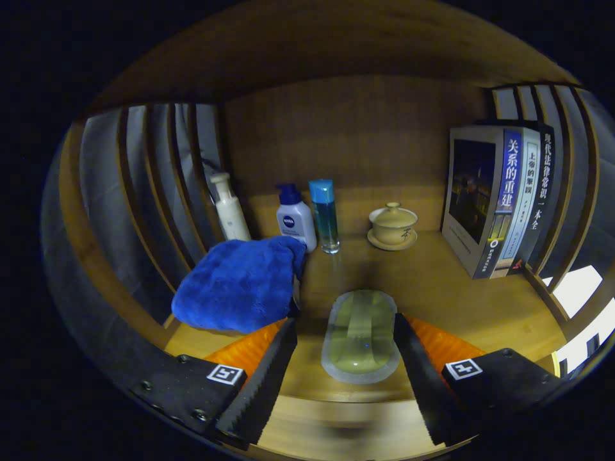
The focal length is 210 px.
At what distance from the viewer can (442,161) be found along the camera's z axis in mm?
313

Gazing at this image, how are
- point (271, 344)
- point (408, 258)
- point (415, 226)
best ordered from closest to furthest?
point (271, 344) < point (408, 258) < point (415, 226)

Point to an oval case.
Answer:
(360,339)

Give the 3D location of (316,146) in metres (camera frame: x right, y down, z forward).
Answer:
(0.010, -0.178, 0.359)

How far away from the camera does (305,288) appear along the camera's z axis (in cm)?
29.4

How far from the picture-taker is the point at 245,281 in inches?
9.35

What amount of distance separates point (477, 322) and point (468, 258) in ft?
0.41

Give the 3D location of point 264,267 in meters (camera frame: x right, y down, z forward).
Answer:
(-0.054, 0.052, 0.252)

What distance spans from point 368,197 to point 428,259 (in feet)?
0.57

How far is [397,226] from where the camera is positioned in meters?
0.30

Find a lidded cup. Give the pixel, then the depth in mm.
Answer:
(393, 225), 307 mm

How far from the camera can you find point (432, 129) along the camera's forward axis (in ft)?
0.94

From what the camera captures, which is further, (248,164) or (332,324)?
(248,164)

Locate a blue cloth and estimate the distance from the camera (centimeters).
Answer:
[239,285], 23.3 centimeters

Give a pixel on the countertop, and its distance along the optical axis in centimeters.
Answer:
[441,288], 23.4 centimeters

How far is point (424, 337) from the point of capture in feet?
0.31

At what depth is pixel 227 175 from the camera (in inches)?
13.32

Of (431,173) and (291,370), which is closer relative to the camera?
(291,370)

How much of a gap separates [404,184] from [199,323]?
0.41 meters

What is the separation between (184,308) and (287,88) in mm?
437

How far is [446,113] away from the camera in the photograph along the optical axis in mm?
261
